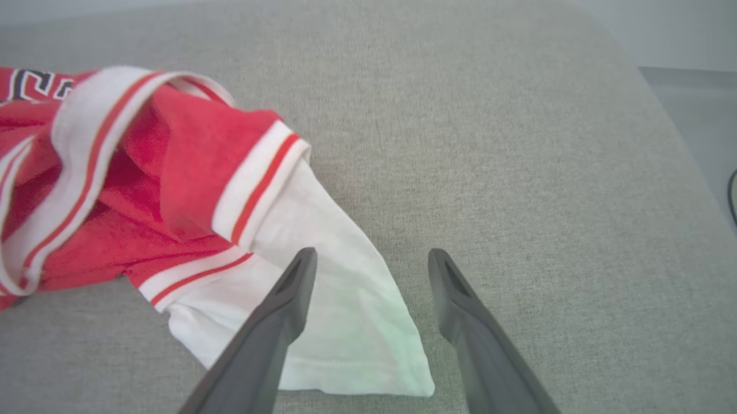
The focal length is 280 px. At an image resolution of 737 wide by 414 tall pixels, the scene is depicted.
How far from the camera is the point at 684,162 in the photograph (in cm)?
21.7

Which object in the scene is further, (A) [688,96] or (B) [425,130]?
(A) [688,96]

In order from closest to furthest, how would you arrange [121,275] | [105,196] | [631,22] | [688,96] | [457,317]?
[457,317], [105,196], [121,275], [631,22], [688,96]

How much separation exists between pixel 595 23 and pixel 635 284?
0.28 m

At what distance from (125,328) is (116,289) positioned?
24 millimetres

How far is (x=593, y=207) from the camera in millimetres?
192

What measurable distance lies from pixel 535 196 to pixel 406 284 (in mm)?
108

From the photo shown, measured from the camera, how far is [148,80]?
0.351ft

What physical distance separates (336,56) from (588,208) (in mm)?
222

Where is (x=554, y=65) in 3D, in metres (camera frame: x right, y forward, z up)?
(0.168, 0.254, 0.127)

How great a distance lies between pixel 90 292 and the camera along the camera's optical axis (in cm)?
16.0

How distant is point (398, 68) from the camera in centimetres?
23.6

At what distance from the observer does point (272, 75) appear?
0.23 m

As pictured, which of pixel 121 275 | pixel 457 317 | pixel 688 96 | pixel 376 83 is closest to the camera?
pixel 457 317

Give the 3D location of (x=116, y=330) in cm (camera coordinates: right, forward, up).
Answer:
(-13.9, 15.3, -6.8)

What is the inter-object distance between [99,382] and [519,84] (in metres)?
0.34

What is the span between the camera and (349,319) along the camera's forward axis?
0.433 feet

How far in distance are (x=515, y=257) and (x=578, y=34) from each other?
267 mm

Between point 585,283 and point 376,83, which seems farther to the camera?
point 376,83

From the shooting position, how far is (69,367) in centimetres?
14.6

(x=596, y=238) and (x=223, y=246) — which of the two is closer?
(x=223, y=246)

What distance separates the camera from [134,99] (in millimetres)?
105

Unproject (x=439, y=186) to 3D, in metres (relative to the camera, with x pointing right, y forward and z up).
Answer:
(0.047, 0.191, 0.013)
